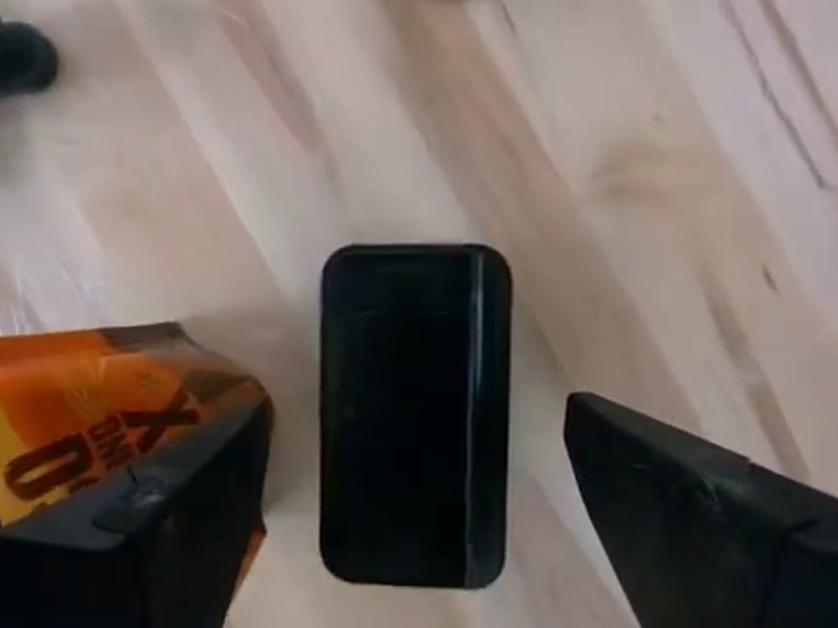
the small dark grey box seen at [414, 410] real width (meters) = 0.031
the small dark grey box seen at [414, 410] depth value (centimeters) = 9.1
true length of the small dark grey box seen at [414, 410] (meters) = 0.056
